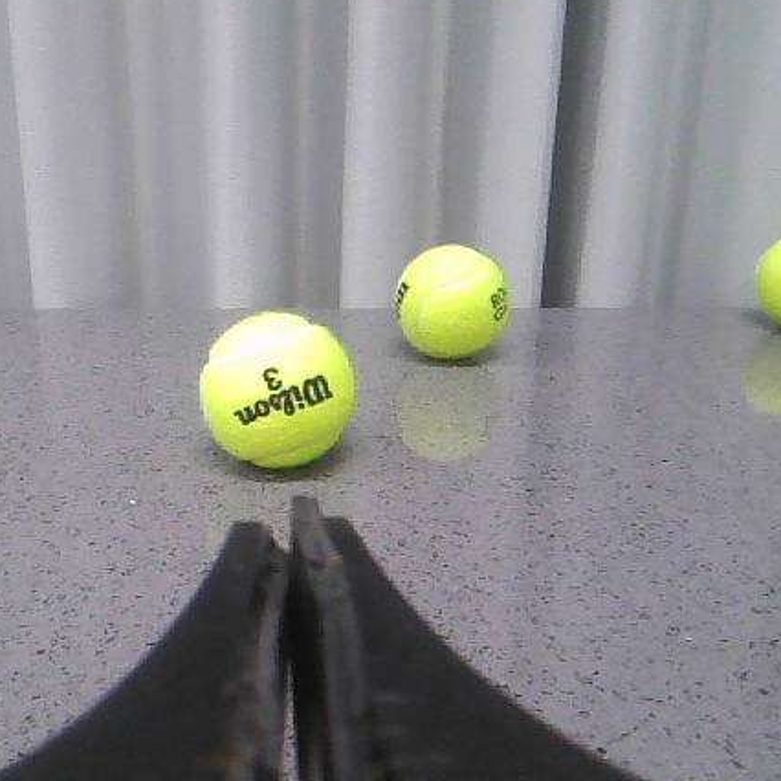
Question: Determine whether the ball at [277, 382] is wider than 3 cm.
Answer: yep

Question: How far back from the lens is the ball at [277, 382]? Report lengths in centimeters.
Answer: 36.5 cm

